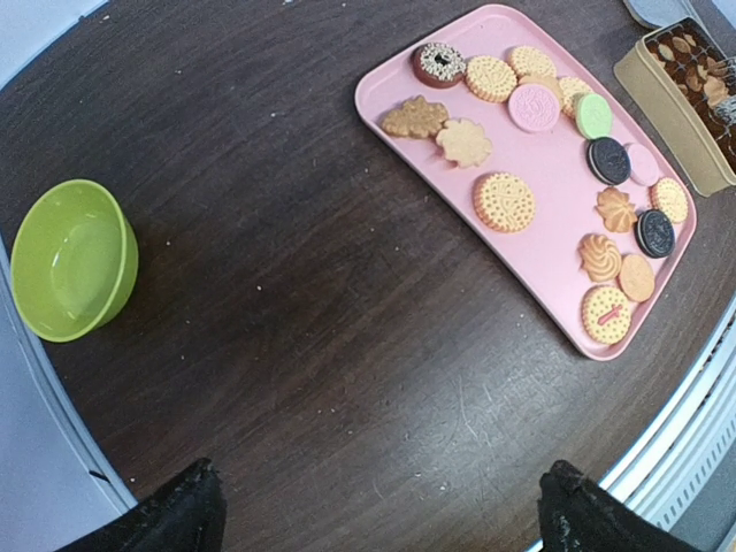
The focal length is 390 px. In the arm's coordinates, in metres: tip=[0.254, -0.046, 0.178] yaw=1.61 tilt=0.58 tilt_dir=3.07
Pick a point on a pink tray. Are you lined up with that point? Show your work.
Pink tray: at (543, 258)
Where the gripper would land: (364, 400)
Offset right in the picture ≈ 0.139 m
Offset up in the picture ≈ 0.105 m
Picture right, in the arm's axes = (cos(yaw), sin(yaw)) = (cos(1.61), sin(1.61)) = (-0.039, 0.999)
Picture up, in the arm's axes = (-sin(yaw), cos(yaw)) = (-0.999, -0.039)
Move = offset right × picture right + offset up × picture up = 0.139 × (-0.039, 0.999) + 0.105 × (-0.999, -0.039) = (-0.110, 0.135) m
Target = tip + move = (0.254, -0.046) + (-0.110, 0.135) = (0.144, 0.089) m
Length of the move = √((-0.110)² + 0.135²) = 0.174 m
Lined up (within 0.02 m)? 0.174 ≥ 0.02, so no
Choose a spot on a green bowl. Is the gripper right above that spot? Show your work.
Green bowl: at (75, 250)
Where the gripper would land: (364, 400)
Offset right in the picture ≈ -0.232 m
Offset up in the picture ≈ 0.103 m
Picture right, in the arm's axes = (cos(yaw), sin(yaw)) = (cos(1.61), sin(1.61)) = (-0.039, 0.999)
Picture up, in the arm's axes = (-sin(yaw), cos(yaw)) = (-0.999, -0.039)
Move = offset right × picture right + offset up × picture up = -0.232 × (-0.039, 0.999) + 0.103 × (-0.999, -0.039) = (-0.094, -0.236) m
Target = tip + move = (0.254, -0.046) + (-0.094, -0.236) = (0.160, -0.282) m
Length of the move = √((-0.094)² + (-0.236)²) = 0.254 m
Lined up (within 0.02 m)? 0.254 ≥ 0.02, so no
